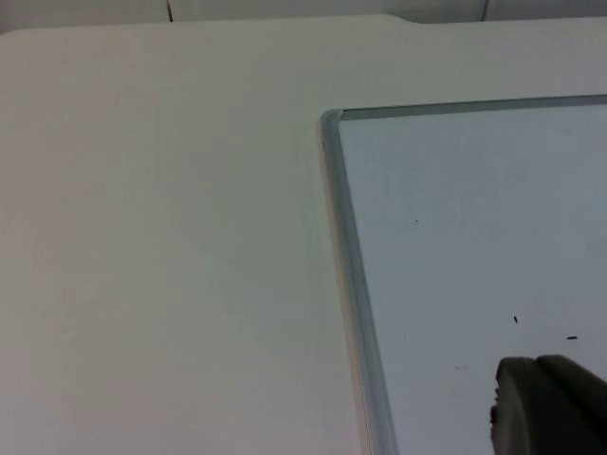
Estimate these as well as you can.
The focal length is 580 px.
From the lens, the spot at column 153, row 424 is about 15 in away.
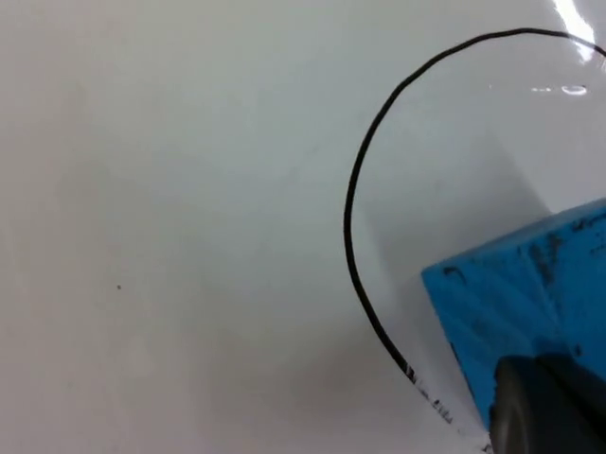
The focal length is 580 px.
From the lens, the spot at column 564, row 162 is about 8 in away.
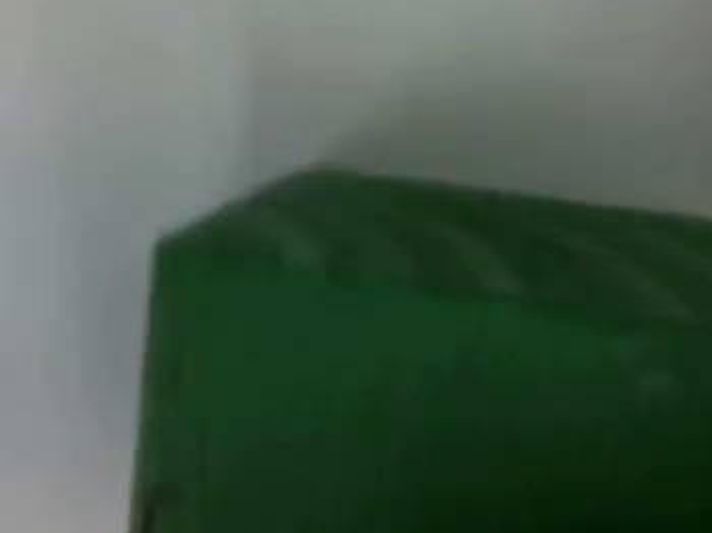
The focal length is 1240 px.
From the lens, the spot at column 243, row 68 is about 5 in away.
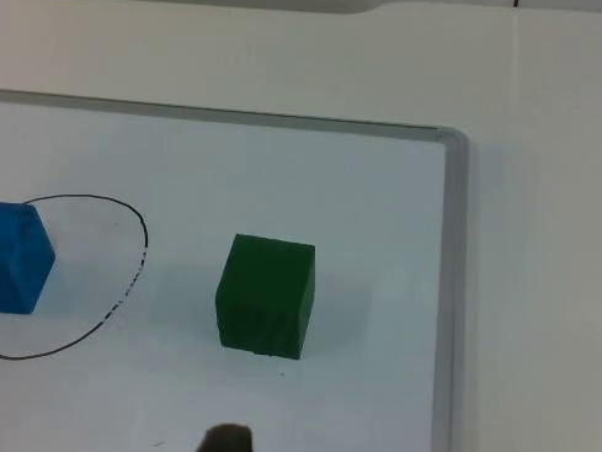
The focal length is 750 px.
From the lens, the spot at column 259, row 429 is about 16 in away.
